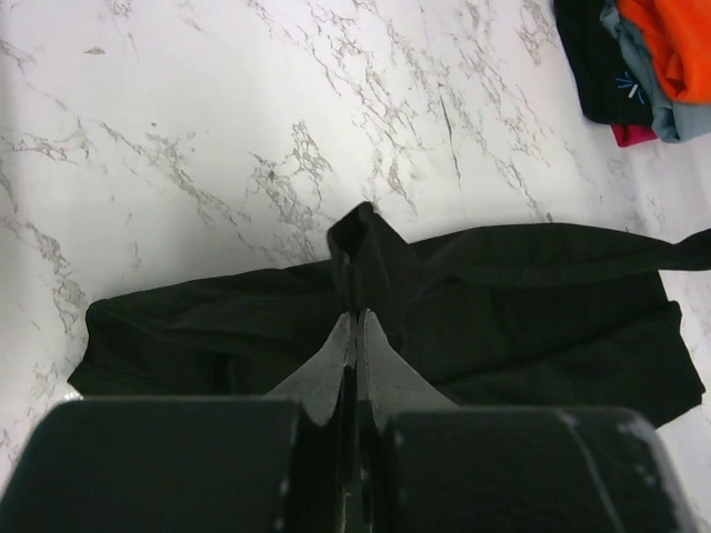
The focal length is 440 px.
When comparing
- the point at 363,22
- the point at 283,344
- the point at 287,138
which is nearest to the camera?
the point at 283,344

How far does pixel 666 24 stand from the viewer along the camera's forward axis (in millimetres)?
455

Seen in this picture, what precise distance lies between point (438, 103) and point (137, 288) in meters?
0.32

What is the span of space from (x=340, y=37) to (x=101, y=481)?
42.4 centimetres

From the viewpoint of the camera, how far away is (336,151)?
368mm

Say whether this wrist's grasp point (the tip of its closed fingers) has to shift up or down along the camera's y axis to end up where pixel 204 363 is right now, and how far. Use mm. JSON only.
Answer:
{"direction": "down", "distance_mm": 45}

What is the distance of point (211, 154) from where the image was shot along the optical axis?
323 millimetres

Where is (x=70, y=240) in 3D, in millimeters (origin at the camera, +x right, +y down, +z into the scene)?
(-186, -18, 275)

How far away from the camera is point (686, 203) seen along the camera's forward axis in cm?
58.1

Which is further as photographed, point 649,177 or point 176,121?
point 649,177

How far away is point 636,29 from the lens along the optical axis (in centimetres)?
48.4

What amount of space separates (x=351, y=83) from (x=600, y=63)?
0.33 metres

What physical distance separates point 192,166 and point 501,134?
0.31 m

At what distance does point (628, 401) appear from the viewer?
0.45m

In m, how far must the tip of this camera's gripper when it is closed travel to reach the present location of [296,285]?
0.17

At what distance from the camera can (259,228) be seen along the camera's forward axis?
329 mm

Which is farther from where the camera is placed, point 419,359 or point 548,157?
point 548,157

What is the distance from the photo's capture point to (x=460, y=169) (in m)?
0.42

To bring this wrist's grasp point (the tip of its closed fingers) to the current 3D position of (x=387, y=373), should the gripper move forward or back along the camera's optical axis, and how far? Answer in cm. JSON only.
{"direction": "back", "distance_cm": 5.7}

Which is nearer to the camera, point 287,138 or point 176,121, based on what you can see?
point 176,121

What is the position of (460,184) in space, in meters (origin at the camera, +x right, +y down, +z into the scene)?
(0.095, -0.080, 0.419)

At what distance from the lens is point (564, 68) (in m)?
0.52

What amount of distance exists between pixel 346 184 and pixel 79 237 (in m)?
0.20

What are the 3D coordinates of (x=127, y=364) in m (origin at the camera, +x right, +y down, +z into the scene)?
(-0.146, 0.060, 0.268)

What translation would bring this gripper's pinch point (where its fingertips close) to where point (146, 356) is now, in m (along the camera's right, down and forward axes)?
(-0.134, 0.038, 0.124)

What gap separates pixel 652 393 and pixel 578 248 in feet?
0.61

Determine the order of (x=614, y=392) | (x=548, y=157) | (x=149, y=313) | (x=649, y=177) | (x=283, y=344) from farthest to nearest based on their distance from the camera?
(x=649, y=177) → (x=548, y=157) → (x=614, y=392) → (x=283, y=344) → (x=149, y=313)
